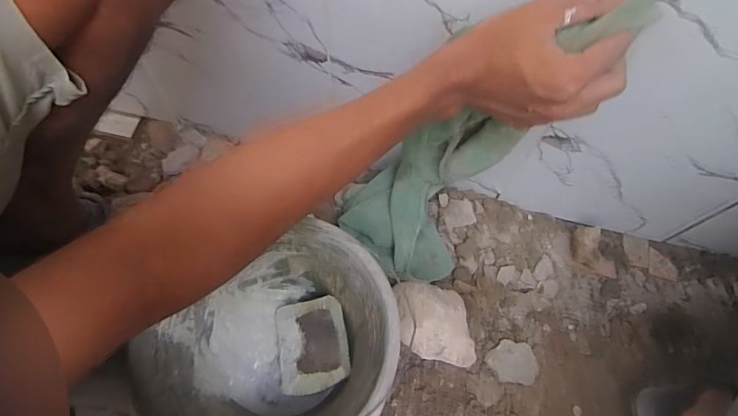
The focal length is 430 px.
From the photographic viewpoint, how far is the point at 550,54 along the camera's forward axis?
0.311m

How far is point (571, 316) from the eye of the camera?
628 millimetres

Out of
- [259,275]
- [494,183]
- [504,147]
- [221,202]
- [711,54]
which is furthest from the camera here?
[494,183]

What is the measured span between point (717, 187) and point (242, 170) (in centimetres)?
53.8

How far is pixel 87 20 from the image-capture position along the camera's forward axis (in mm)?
279

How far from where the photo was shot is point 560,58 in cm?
31.0

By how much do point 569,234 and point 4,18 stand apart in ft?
2.233

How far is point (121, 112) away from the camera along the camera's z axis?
701mm

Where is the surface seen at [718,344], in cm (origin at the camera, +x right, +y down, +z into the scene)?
(50.2, 19.6, 62.0)

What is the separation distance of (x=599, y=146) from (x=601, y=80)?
0.190 m

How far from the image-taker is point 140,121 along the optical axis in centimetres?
69.5

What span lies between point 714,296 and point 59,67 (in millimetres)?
822

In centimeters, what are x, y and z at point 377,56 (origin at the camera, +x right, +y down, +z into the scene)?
(0.9, -15.9, 45.1)

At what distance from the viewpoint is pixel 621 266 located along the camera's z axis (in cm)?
64.9

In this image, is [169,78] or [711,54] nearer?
[711,54]

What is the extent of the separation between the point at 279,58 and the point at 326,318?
314 millimetres

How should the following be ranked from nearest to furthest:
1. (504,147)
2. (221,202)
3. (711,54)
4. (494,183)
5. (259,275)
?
(221,202) < (711,54) < (504,147) < (259,275) < (494,183)

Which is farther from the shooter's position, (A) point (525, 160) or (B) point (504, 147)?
(A) point (525, 160)

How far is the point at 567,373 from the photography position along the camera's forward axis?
23.40 inches

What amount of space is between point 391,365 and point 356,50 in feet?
1.052

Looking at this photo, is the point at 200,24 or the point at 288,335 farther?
the point at 288,335

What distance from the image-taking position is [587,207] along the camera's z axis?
0.621m

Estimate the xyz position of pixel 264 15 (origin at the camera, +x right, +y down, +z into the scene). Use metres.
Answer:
(-0.107, -0.197, 0.441)
